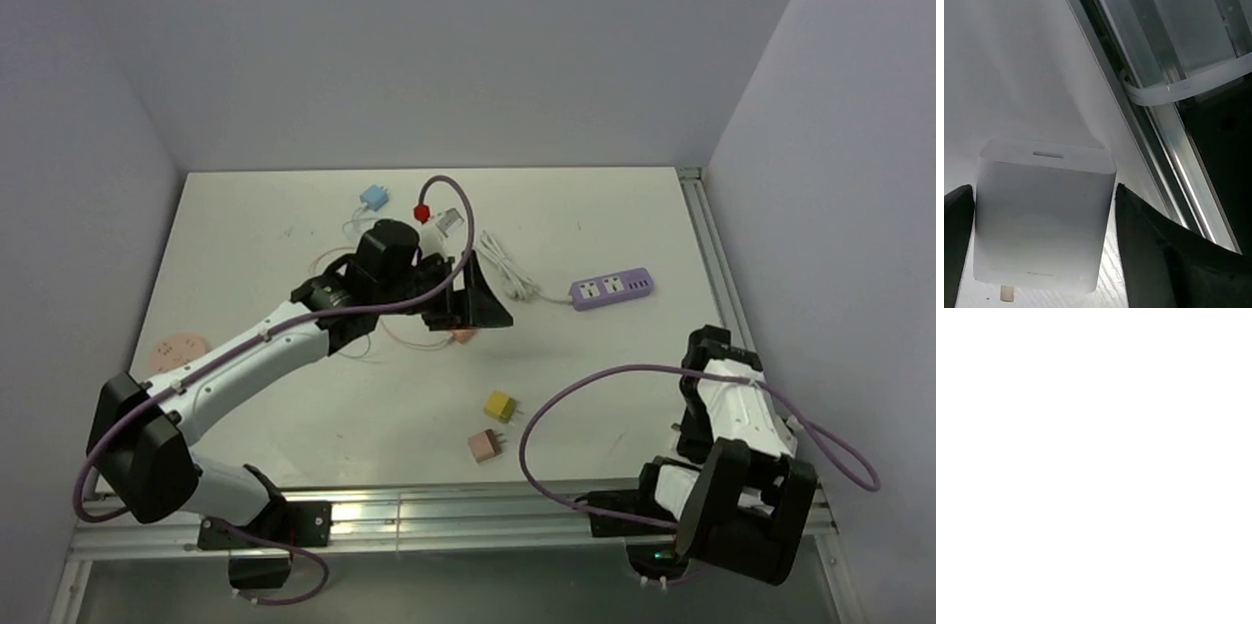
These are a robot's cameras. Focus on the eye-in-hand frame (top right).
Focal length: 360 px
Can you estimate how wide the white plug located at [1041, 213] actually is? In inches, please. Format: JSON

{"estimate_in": 2.0}

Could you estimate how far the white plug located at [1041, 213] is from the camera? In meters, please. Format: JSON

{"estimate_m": 0.137}

